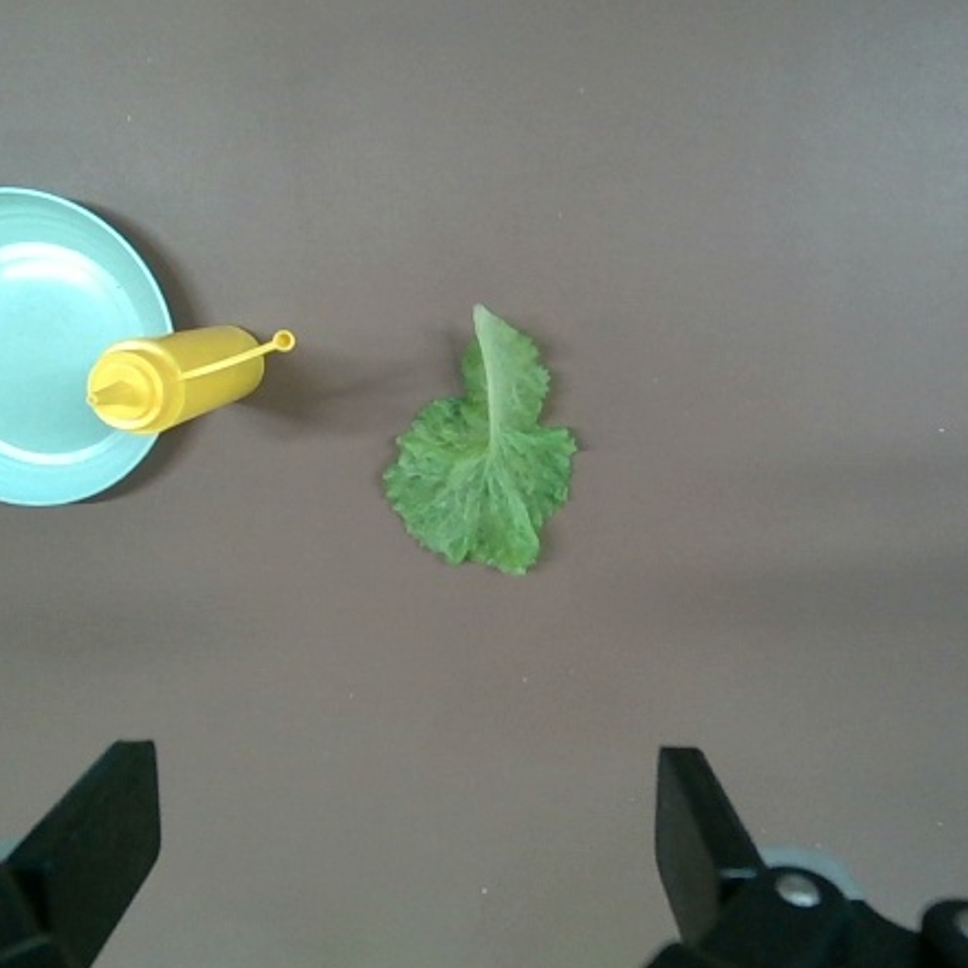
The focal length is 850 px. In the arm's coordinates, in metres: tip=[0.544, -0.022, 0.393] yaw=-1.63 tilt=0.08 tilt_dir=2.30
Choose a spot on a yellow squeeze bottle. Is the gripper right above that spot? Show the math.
Yellow squeeze bottle: pixel (161, 381)
Going straight down, the gripper lands at: (483, 446)
Error right in the picture ≈ -0.148 m
Error up in the picture ≈ 0.054 m
Picture right, in the arm's axes = (cos(yaw), sin(yaw)) = (cos(-1.63), sin(-1.63)) = (-0.059, -0.998)
Picture up, in the arm's axes = (-sin(yaw), cos(yaw)) = (0.998, -0.059)
Move = error right * picture right + error up * picture up = -0.148 * (-0.059, -0.998) + 0.054 * (0.998, -0.059) = (0.063, 0.145) m
Goal = tip + move = (0.544, -0.022) + (0.063, 0.145) = (0.607, 0.123) m
Length of the move = sqrt(0.063^2 + 0.145^2) = 0.158 m
Lined up (within 0.02 m)? 0.158 >= 0.02, so no
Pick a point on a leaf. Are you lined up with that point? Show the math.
Leaf: pixel (478, 476)
Going straight down, the gripper lands at: (483, 446)
Error right in the picture ≈ -0.004 m
Error up in the picture ≈ -0.018 m
Picture right, in the arm's axes = (cos(yaw), sin(yaw)) = (cos(-1.63), sin(-1.63)) = (-0.059, -0.998)
Picture up, in the arm's axes = (-sin(yaw), cos(yaw)) = (0.998, -0.059)
Move = error right * picture right + error up * picture up = -0.004 * (-0.059, -0.998) + (-0.018) * (0.998, -0.059) = (-0.018, 0.005) m
Goal = tip + move = (0.544, -0.022) + (-0.018, 0.005) = (0.526, -0.017) m
Length of the move = sqrt((-0.018)^2 + 0.005^2) = 0.019 m
Lined up (within 0.02 m)? 0.019 < 0.02, so yes
